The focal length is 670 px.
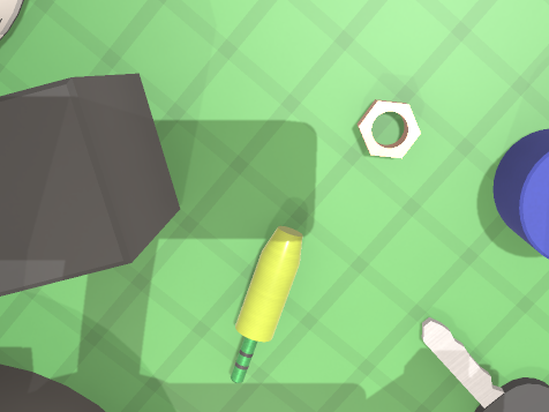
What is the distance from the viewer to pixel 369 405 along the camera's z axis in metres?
0.178

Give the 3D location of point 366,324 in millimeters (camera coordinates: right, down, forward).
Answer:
(24, 31, 174)

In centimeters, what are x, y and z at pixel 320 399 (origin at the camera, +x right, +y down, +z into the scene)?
(1.2, 5.1, 17.9)

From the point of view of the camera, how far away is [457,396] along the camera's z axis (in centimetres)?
17.7

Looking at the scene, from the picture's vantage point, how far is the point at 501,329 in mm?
172

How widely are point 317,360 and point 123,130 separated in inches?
3.12

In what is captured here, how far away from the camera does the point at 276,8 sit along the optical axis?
159mm

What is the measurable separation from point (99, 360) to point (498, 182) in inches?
4.39

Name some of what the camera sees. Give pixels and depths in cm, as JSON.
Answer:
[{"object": "block", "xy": [30, 190], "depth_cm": 12.1}, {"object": "key", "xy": [504, 410], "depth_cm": 17.3}, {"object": "nut", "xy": [407, 134], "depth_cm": 15.6}, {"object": "plug", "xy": [267, 294], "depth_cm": 16.3}]

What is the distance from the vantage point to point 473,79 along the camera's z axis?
6.27 inches

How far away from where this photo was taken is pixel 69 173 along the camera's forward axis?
0.120m

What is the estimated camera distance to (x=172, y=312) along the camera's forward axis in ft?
0.577

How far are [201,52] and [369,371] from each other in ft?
0.302

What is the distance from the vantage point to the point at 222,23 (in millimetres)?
160
